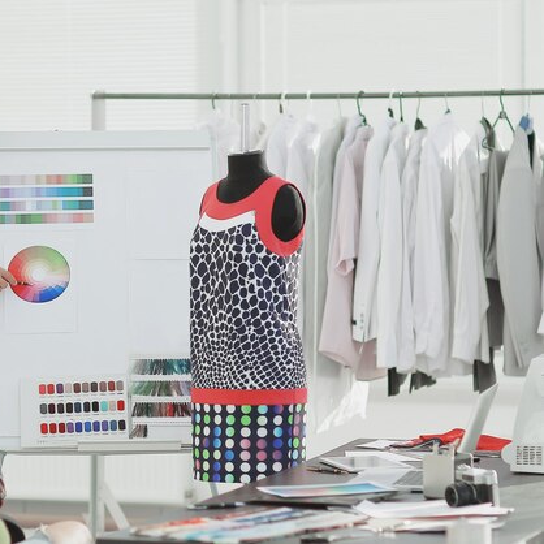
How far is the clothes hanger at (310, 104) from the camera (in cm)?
763.5
